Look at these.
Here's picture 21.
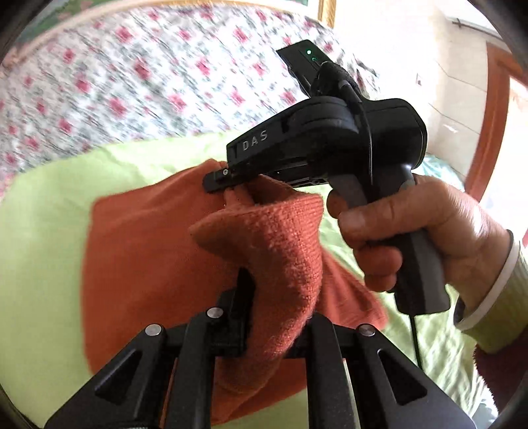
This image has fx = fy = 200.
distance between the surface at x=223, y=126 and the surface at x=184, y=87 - 0.150 metres
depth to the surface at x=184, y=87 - 0.386 metres
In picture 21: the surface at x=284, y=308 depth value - 0.071 metres
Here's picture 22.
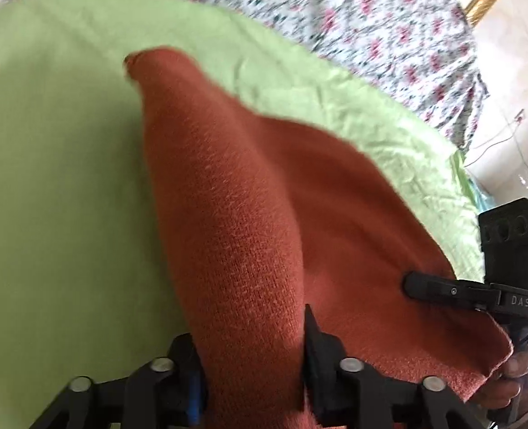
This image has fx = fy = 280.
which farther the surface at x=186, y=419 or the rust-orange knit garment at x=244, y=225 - the rust-orange knit garment at x=244, y=225
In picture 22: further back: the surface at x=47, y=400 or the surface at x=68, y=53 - the surface at x=68, y=53
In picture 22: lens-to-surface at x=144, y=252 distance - 0.161 metres
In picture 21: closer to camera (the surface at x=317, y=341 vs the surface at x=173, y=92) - the surface at x=317, y=341
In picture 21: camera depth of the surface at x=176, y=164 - 0.370 metres
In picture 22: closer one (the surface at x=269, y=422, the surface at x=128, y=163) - the surface at x=269, y=422
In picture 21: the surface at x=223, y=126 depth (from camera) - 0.481 metres
